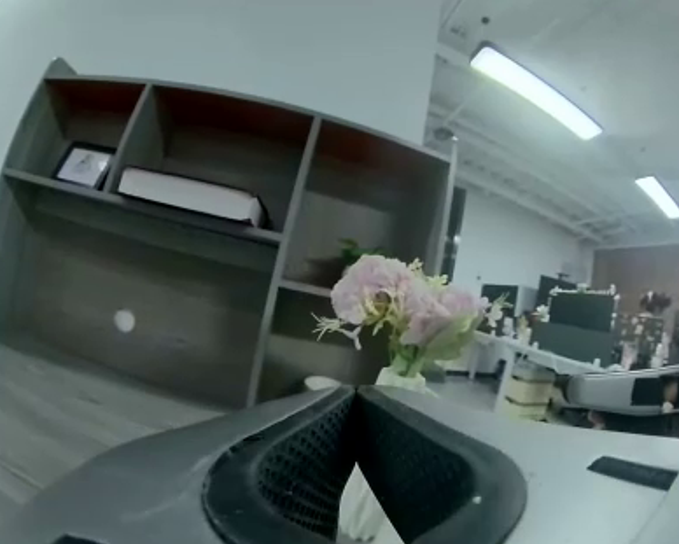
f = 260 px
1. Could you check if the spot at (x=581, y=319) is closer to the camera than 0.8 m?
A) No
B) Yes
A)
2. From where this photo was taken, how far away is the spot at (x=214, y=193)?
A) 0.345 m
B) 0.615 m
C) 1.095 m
A)
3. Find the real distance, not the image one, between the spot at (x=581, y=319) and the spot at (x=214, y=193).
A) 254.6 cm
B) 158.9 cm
A)
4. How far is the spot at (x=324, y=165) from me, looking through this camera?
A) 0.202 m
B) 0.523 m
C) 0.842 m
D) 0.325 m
B)
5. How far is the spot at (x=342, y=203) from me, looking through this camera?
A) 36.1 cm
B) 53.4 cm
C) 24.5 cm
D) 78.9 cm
B)
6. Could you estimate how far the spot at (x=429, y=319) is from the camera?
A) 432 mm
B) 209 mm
B)
